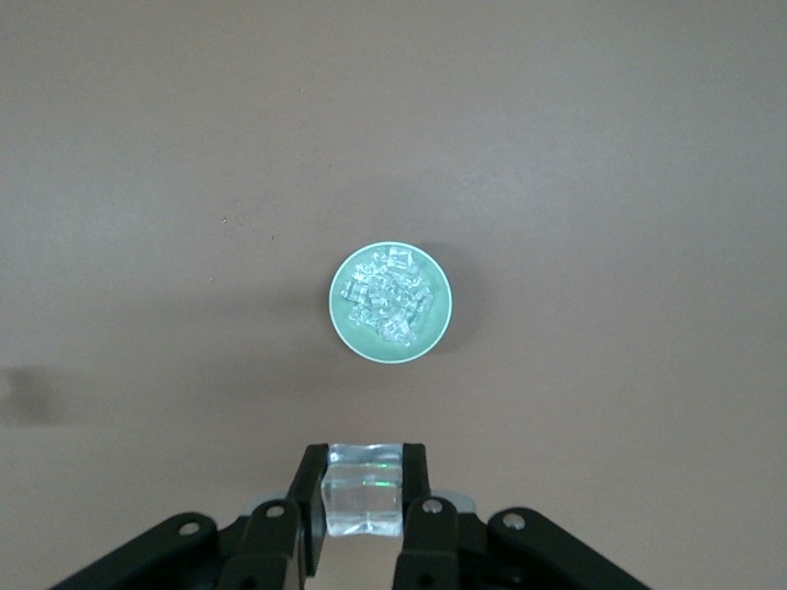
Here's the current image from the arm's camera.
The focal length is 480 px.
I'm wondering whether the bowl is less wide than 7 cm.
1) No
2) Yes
1) No
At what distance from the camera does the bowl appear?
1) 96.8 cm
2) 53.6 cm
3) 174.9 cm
2) 53.6 cm
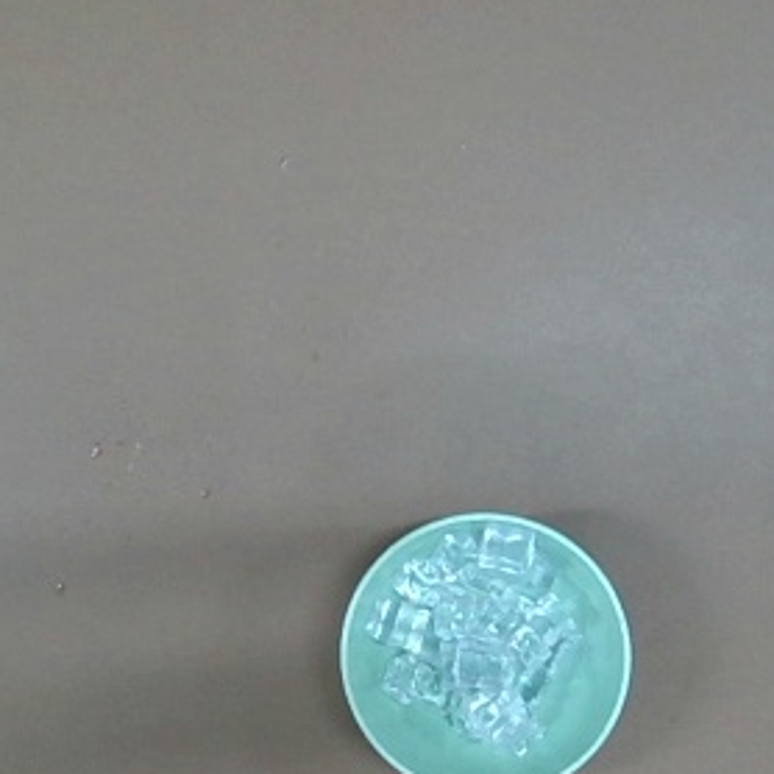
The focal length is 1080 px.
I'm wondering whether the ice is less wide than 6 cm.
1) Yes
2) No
2) No
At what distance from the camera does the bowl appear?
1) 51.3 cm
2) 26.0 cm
1) 51.3 cm
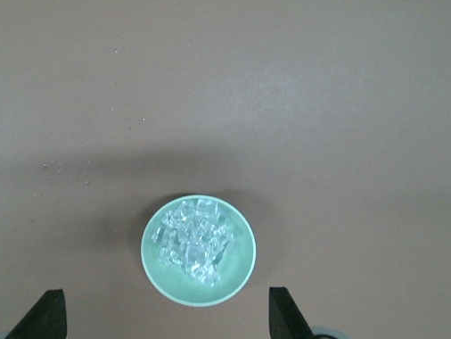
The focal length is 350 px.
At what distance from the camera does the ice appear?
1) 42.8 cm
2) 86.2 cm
1) 42.8 cm
